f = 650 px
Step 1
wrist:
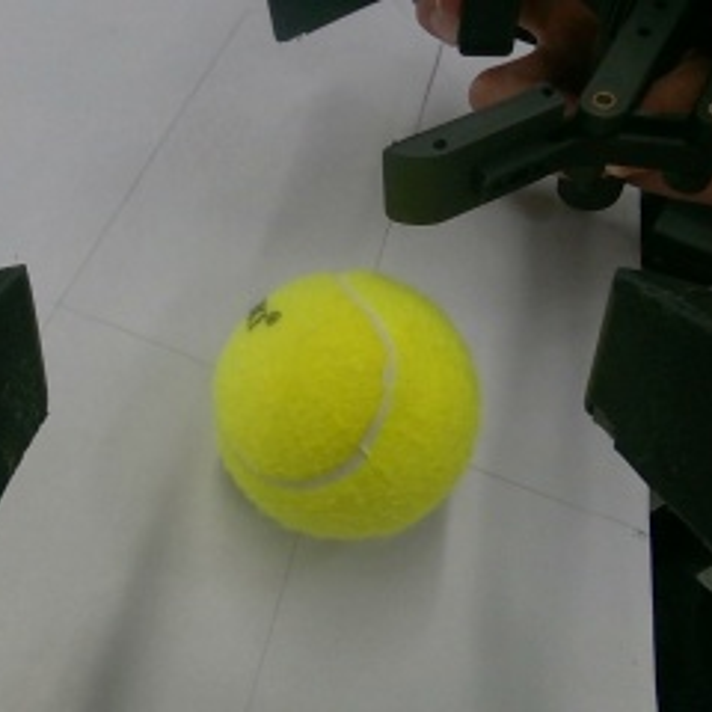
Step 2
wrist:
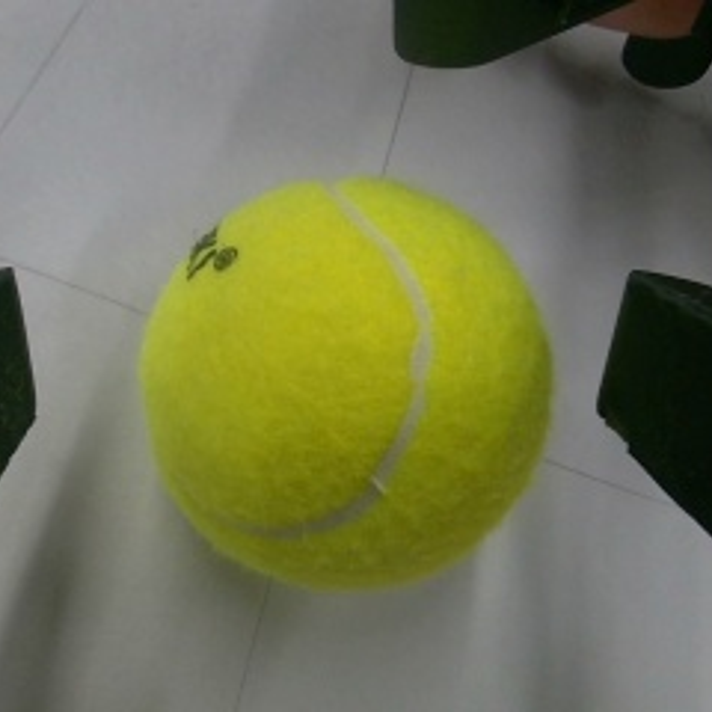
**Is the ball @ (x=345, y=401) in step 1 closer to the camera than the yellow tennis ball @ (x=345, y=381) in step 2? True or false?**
false

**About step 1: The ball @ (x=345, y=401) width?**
approx. 0.06m

